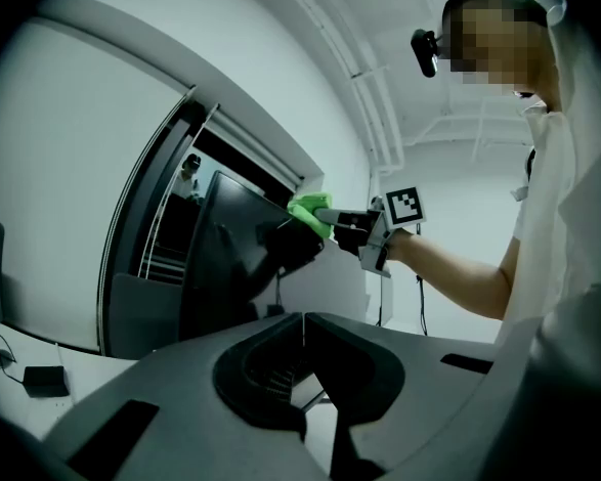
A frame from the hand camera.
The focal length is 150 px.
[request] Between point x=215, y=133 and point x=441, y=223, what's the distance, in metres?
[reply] Approx. 2.37 metres
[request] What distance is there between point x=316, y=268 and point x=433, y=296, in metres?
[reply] Approx. 1.89 metres
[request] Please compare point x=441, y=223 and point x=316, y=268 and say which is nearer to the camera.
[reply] Point x=316, y=268
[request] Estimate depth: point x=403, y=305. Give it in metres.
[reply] Approx. 1.54 metres
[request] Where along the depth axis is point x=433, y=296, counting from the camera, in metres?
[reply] Approx. 1.36 metres
